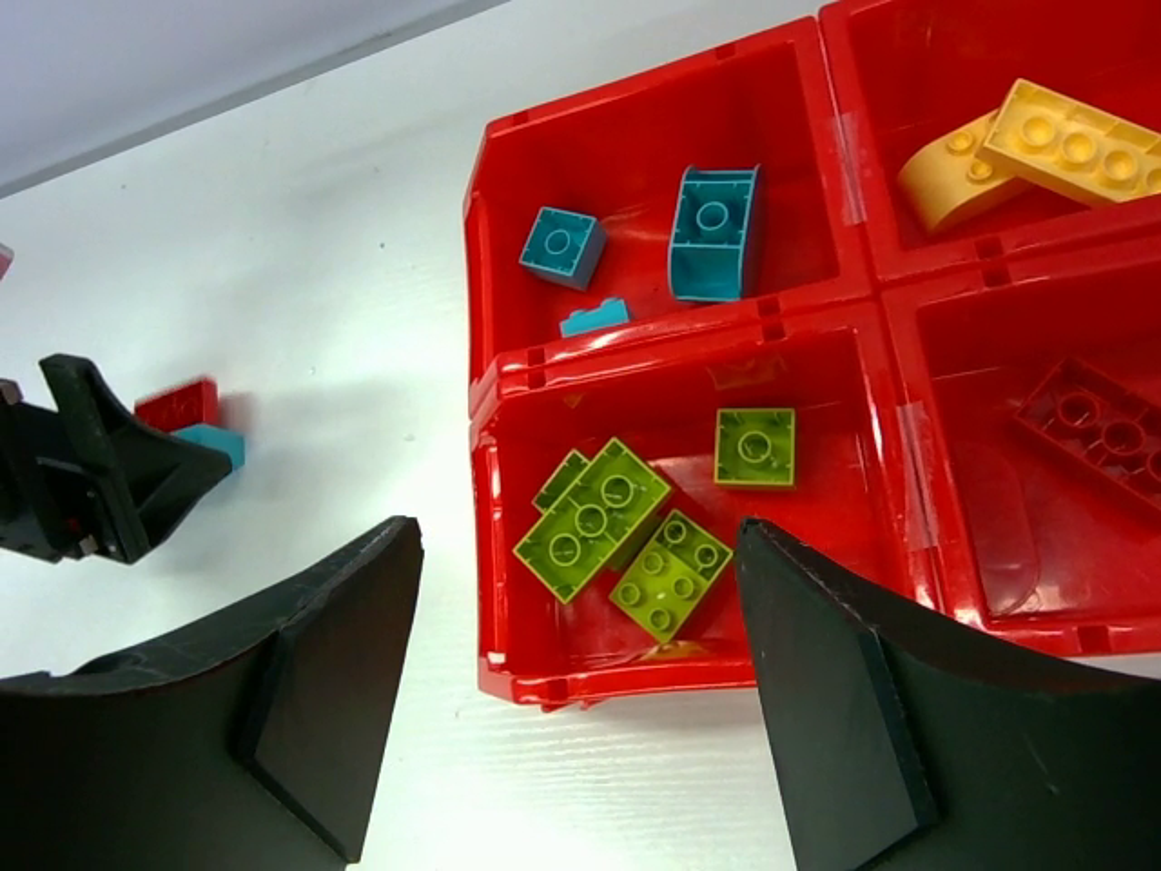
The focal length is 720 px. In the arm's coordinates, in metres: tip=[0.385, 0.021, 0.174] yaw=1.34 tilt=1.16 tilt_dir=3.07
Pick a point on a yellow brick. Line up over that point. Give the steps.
Yellow brick: pixel (1098, 158)
Spot straight below the gripper: (709, 581)
Error right in the image ≈ 0.158 m
Error up in the image ≈ 0.151 m
Image right, in the arm's axes = (cos(yaw), sin(yaw)) = (cos(1.34), sin(1.34)) = (0.229, 0.973)
Image up, in the arm's axes = (-sin(yaw), cos(yaw)) = (-0.973, 0.229)
Move = error right × image right + error up × image up = 0.158 × (0.229, 0.973) + 0.151 × (-0.973, 0.229) = (-0.111, 0.188) m
New position = tip + move = (0.385, 0.021) + (-0.111, 0.188) = (0.274, 0.209) m
Distance to move = √((-0.111)² + 0.188²) = 0.218 m
Lined up already (within 0.02 m)? 0.218 ≥ 0.02, so no
